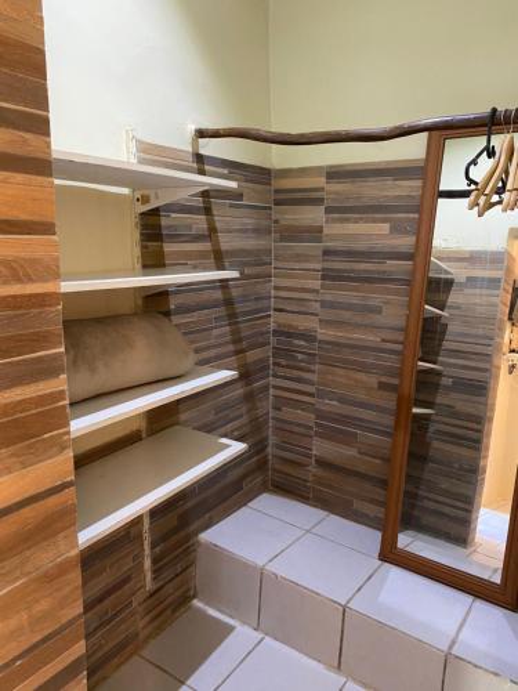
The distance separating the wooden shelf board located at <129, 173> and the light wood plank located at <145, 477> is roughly 3.1 ft.
